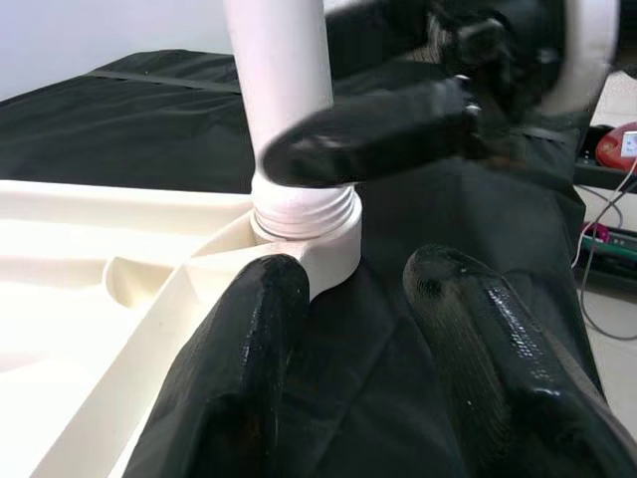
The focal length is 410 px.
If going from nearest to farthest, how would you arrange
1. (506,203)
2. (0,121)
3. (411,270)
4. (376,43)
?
(411,270) → (376,43) → (506,203) → (0,121)

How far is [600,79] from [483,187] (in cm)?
16.0

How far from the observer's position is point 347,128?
0.416 feet

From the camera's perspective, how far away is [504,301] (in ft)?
0.221

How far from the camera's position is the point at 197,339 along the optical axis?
0.067 meters

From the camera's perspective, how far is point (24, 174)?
1.140ft

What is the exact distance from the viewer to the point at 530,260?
219mm

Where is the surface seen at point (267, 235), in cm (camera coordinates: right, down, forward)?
(-2.7, -0.1, 19.8)

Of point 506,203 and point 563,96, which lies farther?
point 506,203

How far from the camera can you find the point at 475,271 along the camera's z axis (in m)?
0.076

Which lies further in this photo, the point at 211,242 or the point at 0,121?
the point at 0,121

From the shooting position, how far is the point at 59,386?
0.566ft

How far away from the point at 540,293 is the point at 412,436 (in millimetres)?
99

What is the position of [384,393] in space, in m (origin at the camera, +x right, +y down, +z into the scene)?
(0.025, 0.065, 0.170)

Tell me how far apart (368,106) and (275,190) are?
7.2cm

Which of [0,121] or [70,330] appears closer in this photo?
[70,330]

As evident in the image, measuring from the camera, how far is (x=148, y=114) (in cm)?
43.4

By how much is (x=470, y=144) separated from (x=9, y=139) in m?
0.474

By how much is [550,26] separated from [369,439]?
150 mm

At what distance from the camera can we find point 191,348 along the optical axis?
6.6 cm

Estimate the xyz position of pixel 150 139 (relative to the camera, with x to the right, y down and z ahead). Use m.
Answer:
(-0.162, -0.091, 0.380)

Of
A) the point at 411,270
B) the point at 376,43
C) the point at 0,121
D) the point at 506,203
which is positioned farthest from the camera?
the point at 0,121

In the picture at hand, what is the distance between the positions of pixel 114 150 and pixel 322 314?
0.275 metres
